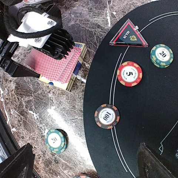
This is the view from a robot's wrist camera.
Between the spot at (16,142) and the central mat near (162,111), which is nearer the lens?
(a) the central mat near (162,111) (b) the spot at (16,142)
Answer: a
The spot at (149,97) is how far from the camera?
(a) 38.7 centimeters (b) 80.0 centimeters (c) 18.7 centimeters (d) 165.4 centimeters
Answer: c
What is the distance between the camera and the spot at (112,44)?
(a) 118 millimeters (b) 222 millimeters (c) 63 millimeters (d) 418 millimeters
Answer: b
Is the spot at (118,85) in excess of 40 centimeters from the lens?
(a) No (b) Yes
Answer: a
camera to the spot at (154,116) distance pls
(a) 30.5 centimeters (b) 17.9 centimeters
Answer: b
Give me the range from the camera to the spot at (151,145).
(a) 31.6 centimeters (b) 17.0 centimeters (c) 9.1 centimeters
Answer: b
